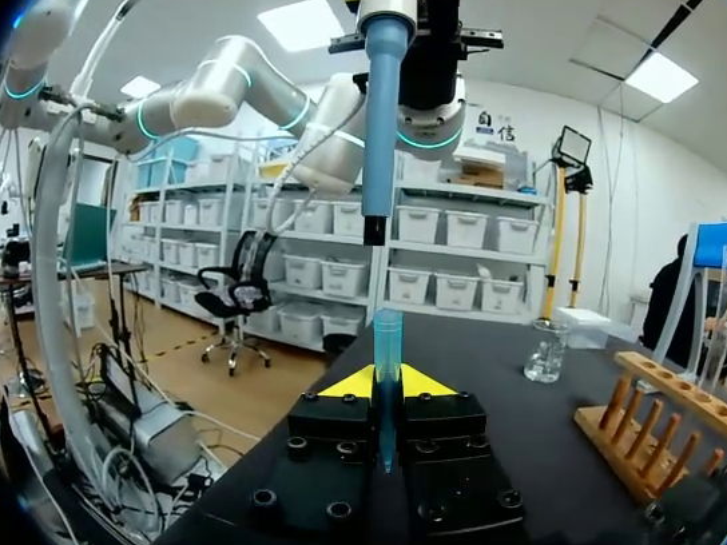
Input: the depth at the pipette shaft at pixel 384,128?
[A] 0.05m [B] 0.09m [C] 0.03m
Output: [B] 0.09m
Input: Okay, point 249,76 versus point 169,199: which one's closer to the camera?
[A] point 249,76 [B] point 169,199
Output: [A] point 249,76
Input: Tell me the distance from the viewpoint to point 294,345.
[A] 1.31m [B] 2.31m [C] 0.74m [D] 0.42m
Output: [B] 2.31m
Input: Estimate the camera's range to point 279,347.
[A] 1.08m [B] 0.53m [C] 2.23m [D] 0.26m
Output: [C] 2.23m
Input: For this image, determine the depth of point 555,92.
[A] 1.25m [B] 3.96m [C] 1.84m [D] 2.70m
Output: [C] 1.84m
